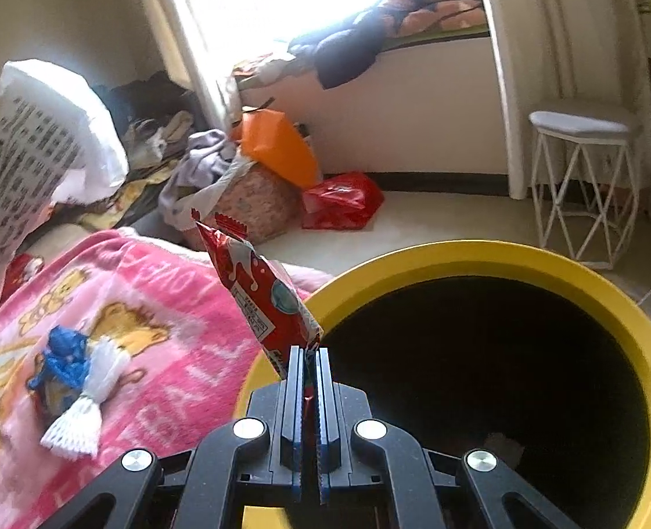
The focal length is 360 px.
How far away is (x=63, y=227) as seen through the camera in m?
1.379

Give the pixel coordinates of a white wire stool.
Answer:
[584,168]

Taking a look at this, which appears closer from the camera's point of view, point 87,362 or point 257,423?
point 257,423

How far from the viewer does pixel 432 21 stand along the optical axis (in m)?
1.007

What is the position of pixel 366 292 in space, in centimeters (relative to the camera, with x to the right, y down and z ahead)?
(2.9, 1.9, 24.9)

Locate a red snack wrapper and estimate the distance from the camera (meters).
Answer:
(265, 290), 0.135 meters

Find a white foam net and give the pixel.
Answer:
[85, 406]

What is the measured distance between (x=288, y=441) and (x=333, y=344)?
162mm

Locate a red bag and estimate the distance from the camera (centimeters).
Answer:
(340, 200), 145.3 centimeters

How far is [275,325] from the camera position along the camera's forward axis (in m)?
0.132

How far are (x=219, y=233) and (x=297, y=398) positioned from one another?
0.079 meters

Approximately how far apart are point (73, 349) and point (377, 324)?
297 mm

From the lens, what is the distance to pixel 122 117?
1.457 metres

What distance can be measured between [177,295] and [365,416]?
1.206 feet

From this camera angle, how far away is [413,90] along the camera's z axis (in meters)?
1.244

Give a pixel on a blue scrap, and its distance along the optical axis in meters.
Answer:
[64, 354], 0.275 meters

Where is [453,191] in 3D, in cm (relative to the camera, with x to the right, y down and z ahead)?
(55.2, -31.1, 144.1)

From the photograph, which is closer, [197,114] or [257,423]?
[257,423]

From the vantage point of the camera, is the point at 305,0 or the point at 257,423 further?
the point at 305,0

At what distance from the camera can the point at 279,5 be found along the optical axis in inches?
61.14

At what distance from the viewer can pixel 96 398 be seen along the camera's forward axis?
0.889 ft

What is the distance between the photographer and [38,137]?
3.78 inches

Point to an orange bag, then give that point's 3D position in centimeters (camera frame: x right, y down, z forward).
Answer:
(279, 145), at (-19.3, -51.0, 145.9)
